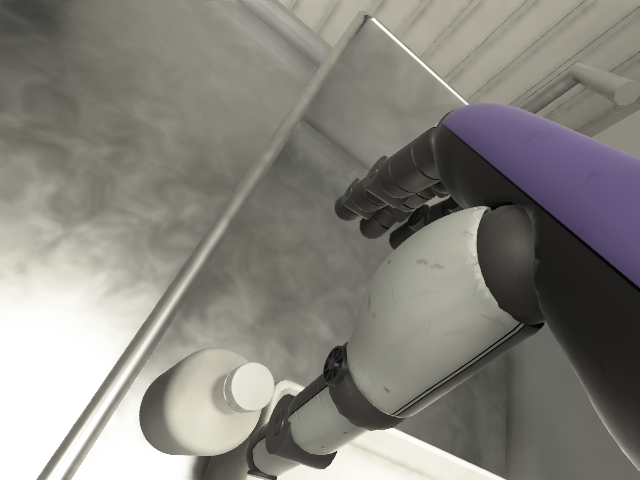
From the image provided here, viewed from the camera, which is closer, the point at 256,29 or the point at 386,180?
the point at 386,180

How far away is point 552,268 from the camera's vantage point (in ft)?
0.34

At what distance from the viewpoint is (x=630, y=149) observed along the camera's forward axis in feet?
2.88

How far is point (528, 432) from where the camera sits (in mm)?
699

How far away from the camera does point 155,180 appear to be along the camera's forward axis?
0.57 m

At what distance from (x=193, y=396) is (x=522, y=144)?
0.32 meters

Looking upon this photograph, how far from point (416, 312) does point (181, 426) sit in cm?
29.1

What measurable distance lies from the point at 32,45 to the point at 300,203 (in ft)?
1.48

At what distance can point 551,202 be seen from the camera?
110 mm

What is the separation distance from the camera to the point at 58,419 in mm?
408

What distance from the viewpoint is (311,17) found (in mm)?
2048

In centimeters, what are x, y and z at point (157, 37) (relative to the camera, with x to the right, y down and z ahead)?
(-28.2, -35.2, 68.8)

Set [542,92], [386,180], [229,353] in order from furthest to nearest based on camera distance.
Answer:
[542,92], [229,353], [386,180]

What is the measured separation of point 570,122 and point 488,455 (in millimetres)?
1920

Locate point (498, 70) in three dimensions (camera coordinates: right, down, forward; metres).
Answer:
(0.878, -0.834, 1.947)

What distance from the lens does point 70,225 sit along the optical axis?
1.608 feet

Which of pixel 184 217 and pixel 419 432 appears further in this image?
pixel 419 432

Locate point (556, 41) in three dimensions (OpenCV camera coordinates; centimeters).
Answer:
(106.3, -89.3, 178.0)

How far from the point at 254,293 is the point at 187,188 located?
0.19 metres

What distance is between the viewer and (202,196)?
0.60 meters

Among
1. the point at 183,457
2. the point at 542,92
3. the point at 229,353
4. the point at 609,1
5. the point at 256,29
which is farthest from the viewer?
the point at 609,1

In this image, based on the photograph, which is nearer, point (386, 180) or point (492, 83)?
point (386, 180)

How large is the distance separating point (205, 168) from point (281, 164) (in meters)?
0.14
